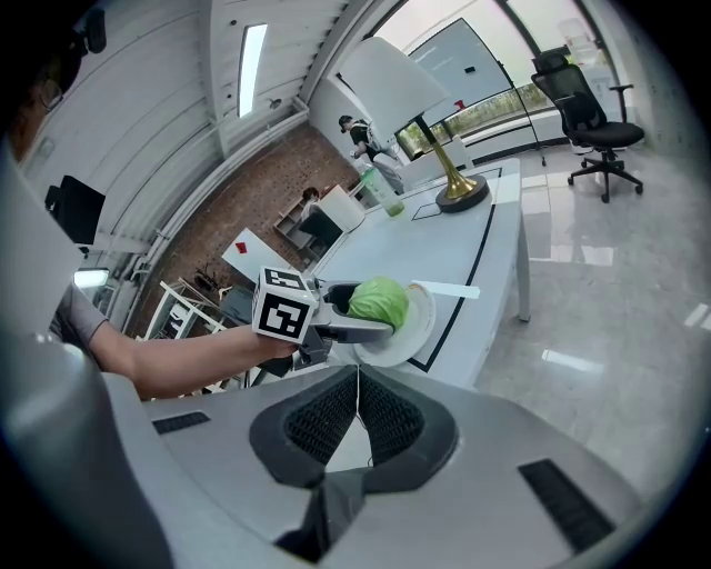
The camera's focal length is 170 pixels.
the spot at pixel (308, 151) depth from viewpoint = 110.3 inches.
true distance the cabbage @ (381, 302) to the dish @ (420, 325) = 2.4 inches.
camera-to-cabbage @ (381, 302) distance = 9.0 inches.
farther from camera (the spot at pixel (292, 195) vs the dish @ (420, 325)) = The spot at pixel (292, 195).
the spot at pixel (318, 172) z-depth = 117.2 inches.
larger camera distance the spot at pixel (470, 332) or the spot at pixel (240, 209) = The spot at pixel (240, 209).
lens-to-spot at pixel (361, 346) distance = 10.5 inches.
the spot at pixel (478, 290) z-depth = 7.7 inches.
